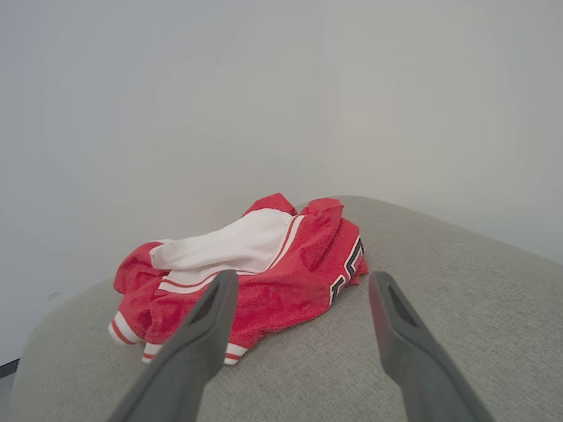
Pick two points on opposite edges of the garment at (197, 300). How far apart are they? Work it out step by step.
True size ≈ 23.9 cm
Edge pixels: (110, 334), (359, 238)
Size in pixels = √((359 − 110)² + (334 − 238)²) = 267 px
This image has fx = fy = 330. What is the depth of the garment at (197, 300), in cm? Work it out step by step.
Depth = focal length × true size / size in pixels = 330 × 23.9 / 267 = 29.5 cm
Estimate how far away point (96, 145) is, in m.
0.678
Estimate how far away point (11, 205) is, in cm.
63.2
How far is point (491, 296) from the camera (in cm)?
28.7
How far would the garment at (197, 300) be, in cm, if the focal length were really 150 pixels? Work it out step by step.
Depth = focal length × true size / size in pixels = 150 × 23.9 / 267 = 13.4 cm
